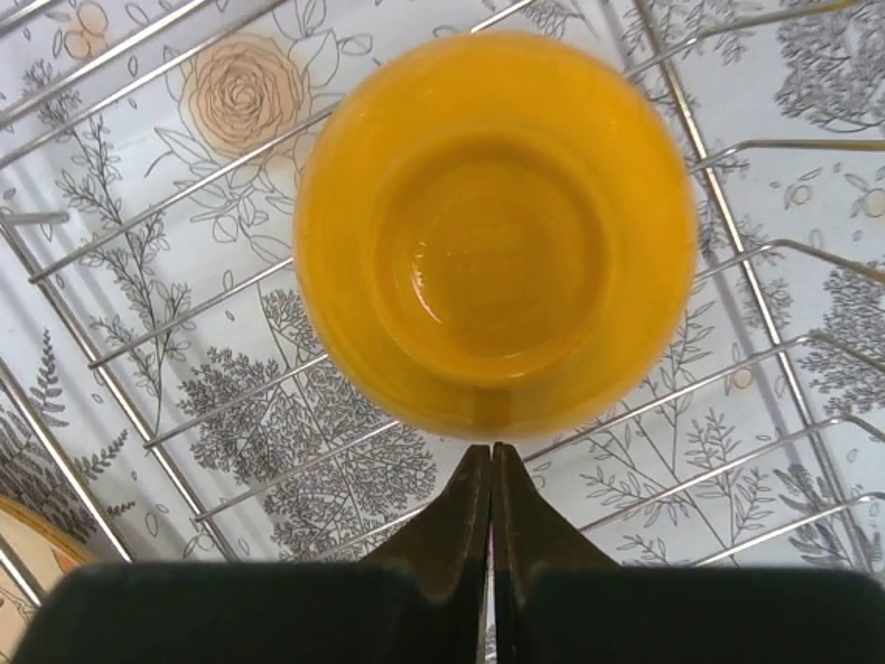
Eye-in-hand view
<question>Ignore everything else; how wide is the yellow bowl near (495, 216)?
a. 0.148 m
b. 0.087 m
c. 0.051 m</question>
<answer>b</answer>
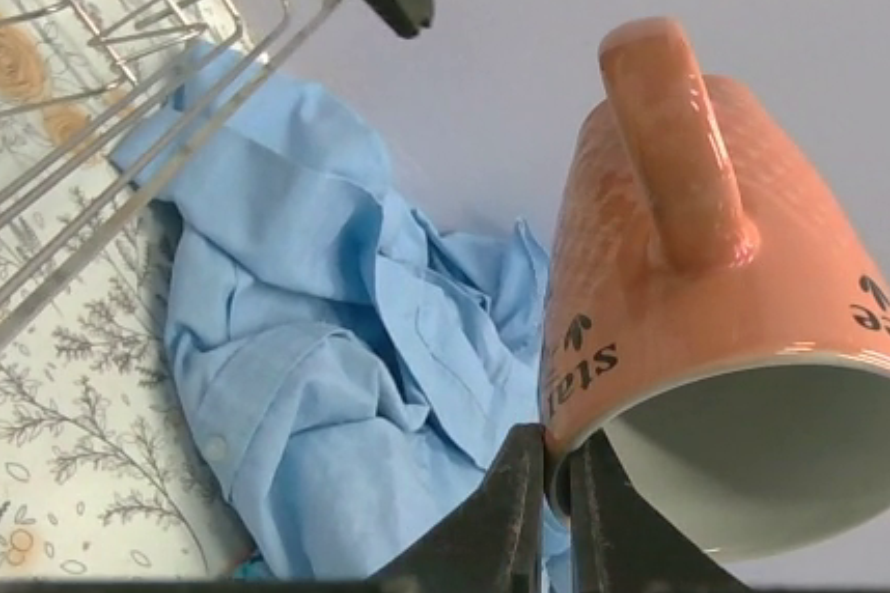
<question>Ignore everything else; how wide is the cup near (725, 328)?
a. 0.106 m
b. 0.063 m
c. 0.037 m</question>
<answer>b</answer>
